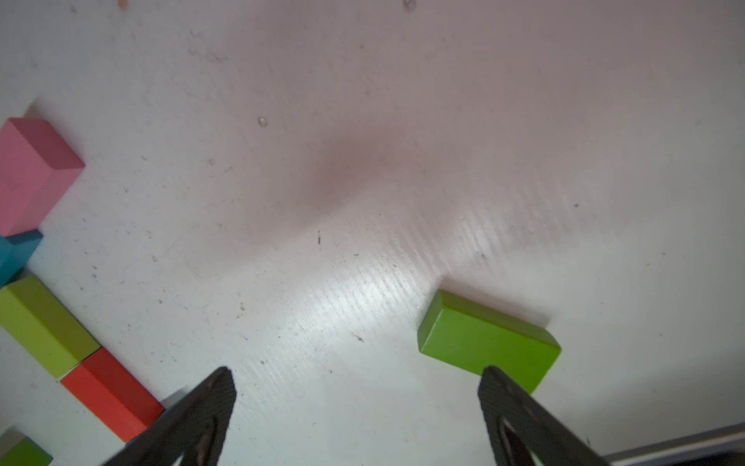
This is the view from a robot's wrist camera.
Input: Which direction and how far sideways to align the fingertips with the loose green block @ (484, 343) in centimetres? Round it. Answer in JSON. Count right as positive.
Output: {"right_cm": 6}
Input: What is the remaining forward travel for the fingers to reach the loose green block @ (484, 343) in centimetres? Round it. Answer in JSON.
Output: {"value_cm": 3}
